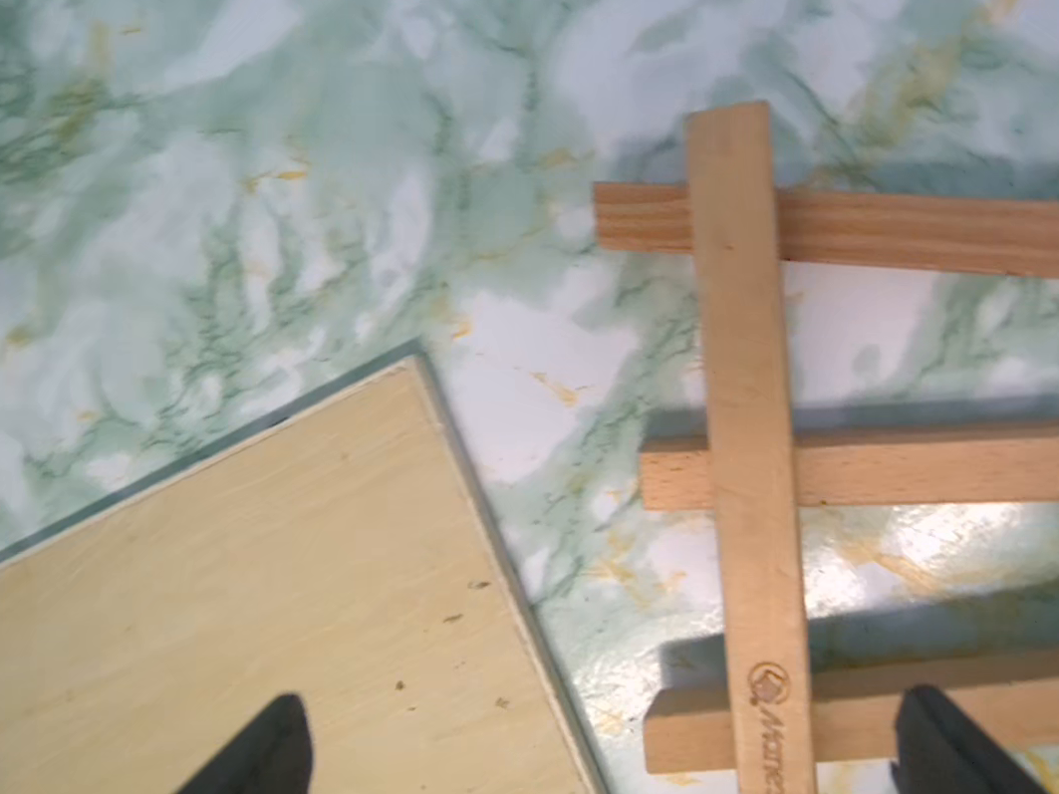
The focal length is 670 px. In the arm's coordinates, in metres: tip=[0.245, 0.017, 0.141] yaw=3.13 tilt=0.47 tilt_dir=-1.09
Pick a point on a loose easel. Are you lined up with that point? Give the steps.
Loose easel: at (761, 487)
Where the gripper would land: (673, 506)
Offset right in the image ≈ 0.025 m
Offset up in the image ≈ 0.014 m
Image right, in the arm's axes = (cos(yaw), sin(yaw)) = (cos(3.13), sin(3.13)) = (-1.000, 0.012)
Image up, in the arm's axes = (-sin(yaw), cos(yaw)) = (-0.012, -1.000)
Move = offset right × image right + offset up × image up = 0.025 × (-1.000, 0.012) + 0.014 × (-0.012, -1.000) = (-0.025, -0.014) m
New position = tip + move = (0.245, 0.017) + (-0.025, -0.014) = (0.220, 0.003) m
Distance to move = √((-0.025)² + (-0.014)²) = 0.029 m
Lined up (within 0.02 m)? 0.029 ≥ 0.02, so no
